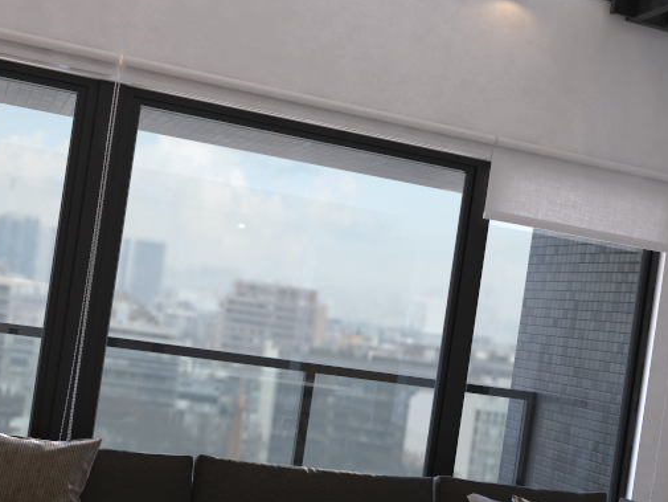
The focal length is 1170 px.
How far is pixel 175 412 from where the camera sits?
15.7ft

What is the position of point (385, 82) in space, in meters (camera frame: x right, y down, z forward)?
(0.22, -0.71, 5.01)

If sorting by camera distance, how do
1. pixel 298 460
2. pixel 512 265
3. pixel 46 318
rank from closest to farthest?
pixel 46 318
pixel 298 460
pixel 512 265

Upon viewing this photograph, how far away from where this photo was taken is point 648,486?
17.6 feet

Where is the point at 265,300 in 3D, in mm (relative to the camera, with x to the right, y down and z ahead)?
(-285, 206, 4921)

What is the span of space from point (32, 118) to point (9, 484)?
1.51 m

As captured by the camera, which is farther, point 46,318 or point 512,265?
point 512,265

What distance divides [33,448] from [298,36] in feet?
6.55

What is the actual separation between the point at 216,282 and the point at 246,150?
0.56 m

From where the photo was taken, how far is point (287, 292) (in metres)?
4.95

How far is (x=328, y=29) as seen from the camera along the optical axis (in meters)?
4.94

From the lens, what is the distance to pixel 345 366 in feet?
16.5

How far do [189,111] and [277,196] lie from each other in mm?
492

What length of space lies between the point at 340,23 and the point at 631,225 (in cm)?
162

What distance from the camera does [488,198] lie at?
202 inches

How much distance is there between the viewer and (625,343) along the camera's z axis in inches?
214

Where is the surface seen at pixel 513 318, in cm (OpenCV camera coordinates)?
(81, 30, 526)

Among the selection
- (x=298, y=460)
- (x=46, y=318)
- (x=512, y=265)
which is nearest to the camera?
(x=46, y=318)

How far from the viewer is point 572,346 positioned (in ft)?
17.6

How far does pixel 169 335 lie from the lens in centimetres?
480

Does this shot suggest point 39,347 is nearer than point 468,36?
Yes

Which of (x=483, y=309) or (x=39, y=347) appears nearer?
(x=39, y=347)

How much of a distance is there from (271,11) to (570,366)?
207 centimetres
